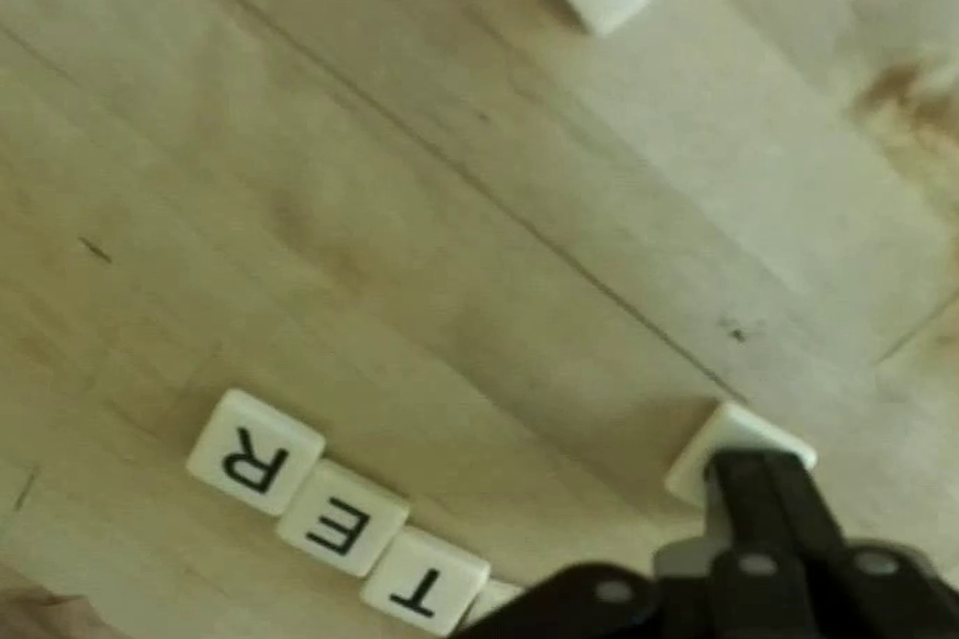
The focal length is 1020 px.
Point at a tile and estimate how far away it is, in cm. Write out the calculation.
Location: (257, 451)
Edge pixels: (206, 427), (304, 480)
Span in the image = √((304 − 206)² + (480 − 427)²) = 111 px
Actual span ≈ 1.9 cm
Distance = focal length × actual span / span in the image = 1020 × 1.9 / 111 = 17.5 cm
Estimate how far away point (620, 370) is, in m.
0.17
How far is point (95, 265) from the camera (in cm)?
16.3
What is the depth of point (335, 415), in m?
0.17
